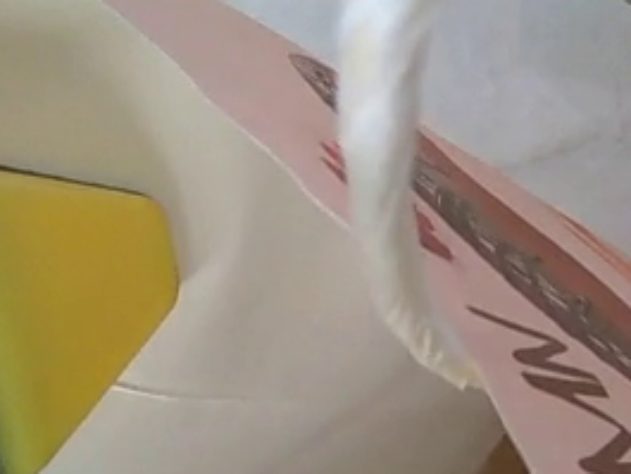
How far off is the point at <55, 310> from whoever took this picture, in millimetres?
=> 111mm
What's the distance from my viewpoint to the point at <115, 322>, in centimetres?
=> 12.0cm
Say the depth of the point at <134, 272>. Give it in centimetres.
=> 12.3cm
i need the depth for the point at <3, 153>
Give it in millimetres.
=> 133mm
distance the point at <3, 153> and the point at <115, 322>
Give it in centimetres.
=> 3.0cm
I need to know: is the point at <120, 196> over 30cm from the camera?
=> no
